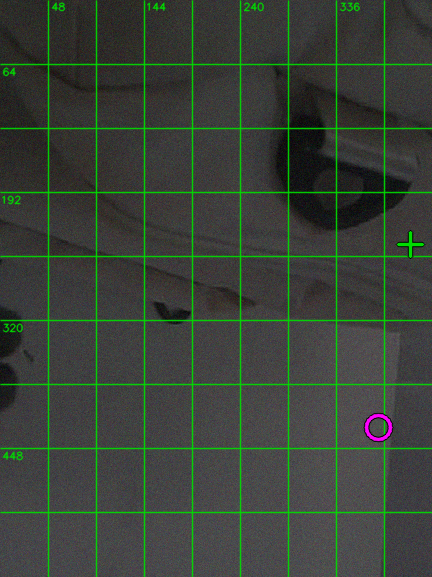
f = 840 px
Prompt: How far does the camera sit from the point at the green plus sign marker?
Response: 299 mm.

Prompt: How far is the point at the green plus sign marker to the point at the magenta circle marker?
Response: 443 mm.

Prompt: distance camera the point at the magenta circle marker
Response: 715 mm.

